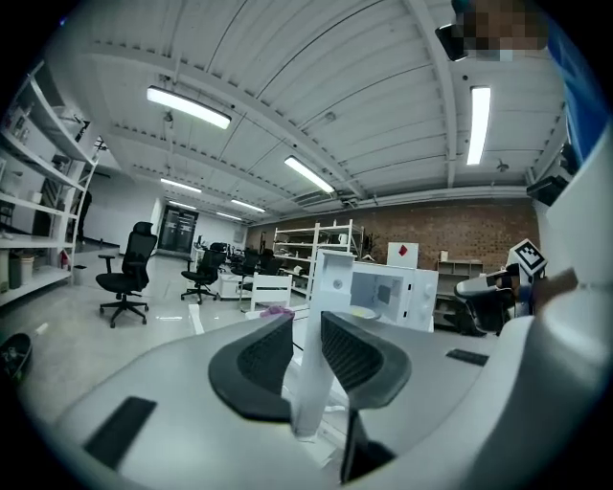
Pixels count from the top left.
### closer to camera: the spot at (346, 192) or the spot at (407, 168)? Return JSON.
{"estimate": "spot at (407, 168)"}

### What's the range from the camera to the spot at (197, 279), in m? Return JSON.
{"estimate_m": 2.14}

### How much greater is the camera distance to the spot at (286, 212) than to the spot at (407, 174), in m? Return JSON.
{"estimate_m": 3.00}

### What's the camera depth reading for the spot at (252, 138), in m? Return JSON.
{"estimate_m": 2.08}

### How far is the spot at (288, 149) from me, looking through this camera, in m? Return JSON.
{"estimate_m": 2.34}

